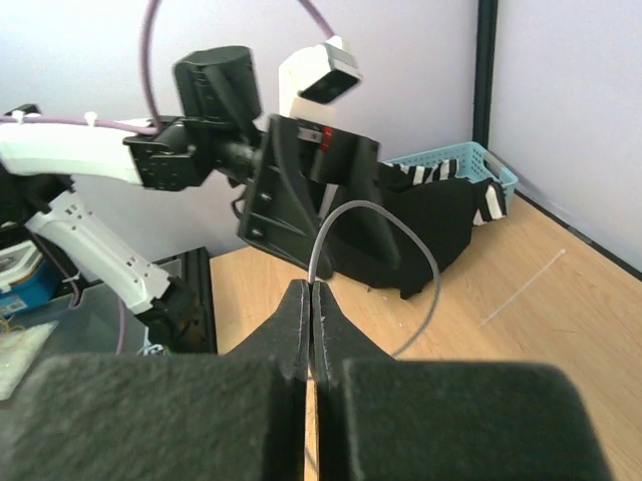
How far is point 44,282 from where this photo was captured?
860 mm

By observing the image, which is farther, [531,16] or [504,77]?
[504,77]

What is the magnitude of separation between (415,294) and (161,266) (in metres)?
0.592

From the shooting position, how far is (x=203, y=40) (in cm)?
72.0

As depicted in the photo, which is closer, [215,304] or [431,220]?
[431,220]

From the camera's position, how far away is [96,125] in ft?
1.359

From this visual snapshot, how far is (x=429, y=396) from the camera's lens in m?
0.032

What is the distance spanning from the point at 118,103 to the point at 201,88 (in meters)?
0.489

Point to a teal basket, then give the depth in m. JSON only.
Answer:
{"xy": [468, 157], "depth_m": 0.961}

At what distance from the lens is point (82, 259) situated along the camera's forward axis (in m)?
0.547

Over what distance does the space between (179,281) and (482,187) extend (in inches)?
23.49

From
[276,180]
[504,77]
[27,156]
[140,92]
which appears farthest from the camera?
[504,77]

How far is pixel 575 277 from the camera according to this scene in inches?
26.46

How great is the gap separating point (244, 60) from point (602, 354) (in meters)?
0.604

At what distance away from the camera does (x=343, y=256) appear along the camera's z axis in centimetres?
79.1

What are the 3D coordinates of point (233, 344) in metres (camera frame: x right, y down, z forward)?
(-0.161, 0.182, 0.704)

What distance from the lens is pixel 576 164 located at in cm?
74.6

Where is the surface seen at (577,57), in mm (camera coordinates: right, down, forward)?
(435, -318, 667)

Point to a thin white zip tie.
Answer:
[539,273]
